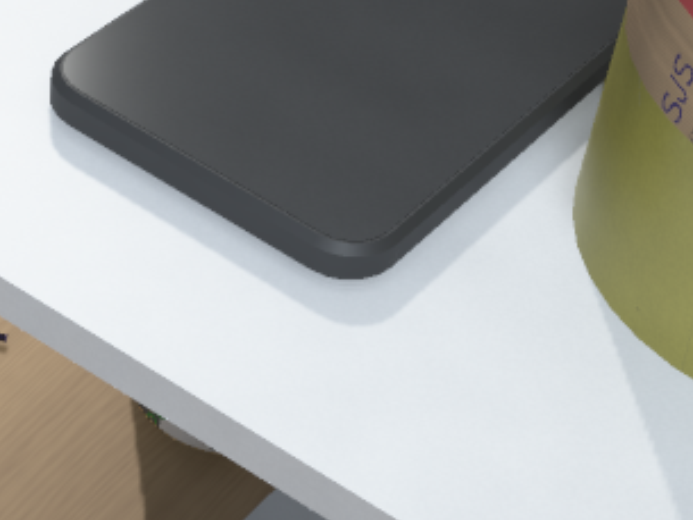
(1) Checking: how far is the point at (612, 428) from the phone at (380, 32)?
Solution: About 9.2 cm
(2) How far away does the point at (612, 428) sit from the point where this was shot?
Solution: About 34.1 cm
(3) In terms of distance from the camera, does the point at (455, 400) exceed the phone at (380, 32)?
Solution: No
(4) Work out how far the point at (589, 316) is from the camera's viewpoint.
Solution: About 35.9 cm
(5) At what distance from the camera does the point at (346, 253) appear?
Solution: About 35.1 cm
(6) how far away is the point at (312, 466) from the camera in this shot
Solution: About 32.6 cm
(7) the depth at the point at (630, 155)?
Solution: About 34.7 cm
